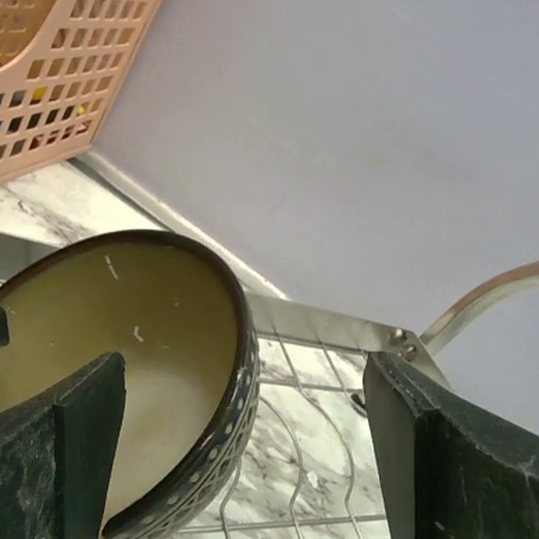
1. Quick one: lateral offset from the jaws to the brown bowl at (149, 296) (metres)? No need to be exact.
0.04 m to the left.
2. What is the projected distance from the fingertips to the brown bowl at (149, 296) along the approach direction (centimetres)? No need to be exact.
5 cm.
